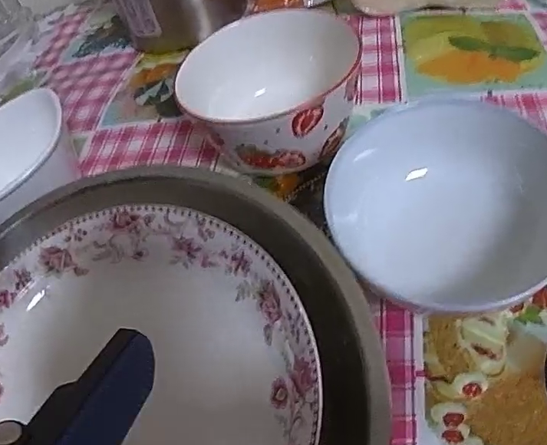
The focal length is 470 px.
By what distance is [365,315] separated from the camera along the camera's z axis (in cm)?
16.6

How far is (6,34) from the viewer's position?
1.742ft

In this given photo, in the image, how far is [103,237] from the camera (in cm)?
22.8

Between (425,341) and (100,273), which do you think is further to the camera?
(100,273)

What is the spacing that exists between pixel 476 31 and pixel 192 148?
240 mm

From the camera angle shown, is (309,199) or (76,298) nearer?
(76,298)

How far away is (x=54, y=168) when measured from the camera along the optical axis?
0.279 meters

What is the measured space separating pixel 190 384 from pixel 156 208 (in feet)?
0.270

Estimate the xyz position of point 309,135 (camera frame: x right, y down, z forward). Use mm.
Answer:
(19, -47, 251)

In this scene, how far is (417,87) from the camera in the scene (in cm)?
30.9

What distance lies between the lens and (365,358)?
0.157 meters

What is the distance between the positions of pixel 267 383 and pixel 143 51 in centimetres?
36.2

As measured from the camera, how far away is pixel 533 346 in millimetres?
190

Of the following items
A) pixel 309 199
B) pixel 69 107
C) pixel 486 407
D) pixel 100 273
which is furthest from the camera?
pixel 69 107

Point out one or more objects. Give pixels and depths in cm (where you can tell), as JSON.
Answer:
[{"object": "strawberry bowl", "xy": [267, 88], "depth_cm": 31.9}, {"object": "floral plate", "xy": [152, 337]}, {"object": "pale blue bowl", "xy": [452, 207], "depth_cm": 22.7}, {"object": "steel plate", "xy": [337, 291], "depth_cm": 17.6}]

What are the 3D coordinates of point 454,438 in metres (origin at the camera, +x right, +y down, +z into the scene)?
(0.075, 0.095, 0.178)

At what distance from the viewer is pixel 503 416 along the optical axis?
6.94 inches

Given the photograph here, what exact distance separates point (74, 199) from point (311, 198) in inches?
5.32
